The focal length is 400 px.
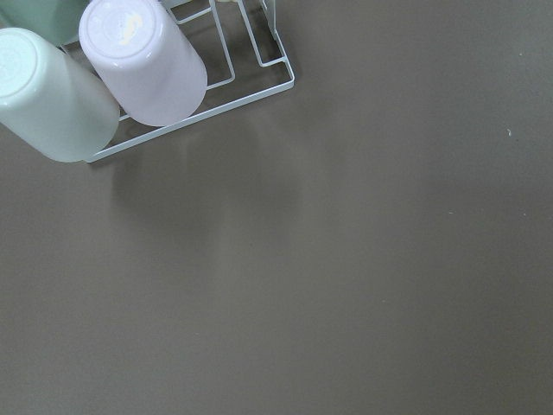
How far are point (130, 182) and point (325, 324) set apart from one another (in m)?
0.24

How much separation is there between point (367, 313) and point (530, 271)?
16.6 centimetres

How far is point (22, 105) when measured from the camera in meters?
0.25

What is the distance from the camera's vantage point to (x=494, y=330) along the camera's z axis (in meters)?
0.39

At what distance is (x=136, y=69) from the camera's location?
0.26 m

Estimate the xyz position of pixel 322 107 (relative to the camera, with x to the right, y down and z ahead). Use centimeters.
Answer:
(4.7, -10.5, 41.5)

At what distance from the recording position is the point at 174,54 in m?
0.27

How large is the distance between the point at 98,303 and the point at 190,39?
0.936 feet

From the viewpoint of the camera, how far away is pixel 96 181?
40.7cm

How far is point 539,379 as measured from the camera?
1.252 ft

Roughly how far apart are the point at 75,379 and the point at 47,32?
31.6 centimetres

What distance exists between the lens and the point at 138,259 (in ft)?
1.30

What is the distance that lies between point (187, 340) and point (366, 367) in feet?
0.57

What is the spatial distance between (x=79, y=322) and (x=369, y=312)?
0.28 metres

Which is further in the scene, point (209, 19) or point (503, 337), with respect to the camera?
point (209, 19)

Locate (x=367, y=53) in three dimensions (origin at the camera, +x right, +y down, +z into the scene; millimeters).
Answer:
(95, -164, 422)

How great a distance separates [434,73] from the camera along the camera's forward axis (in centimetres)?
41.9

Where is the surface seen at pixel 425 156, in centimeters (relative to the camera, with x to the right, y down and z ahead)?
(15.1, -5.5, 40.8)

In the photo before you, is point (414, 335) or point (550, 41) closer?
point (414, 335)

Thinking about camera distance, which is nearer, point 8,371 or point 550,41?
point 8,371

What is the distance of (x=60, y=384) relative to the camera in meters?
0.38
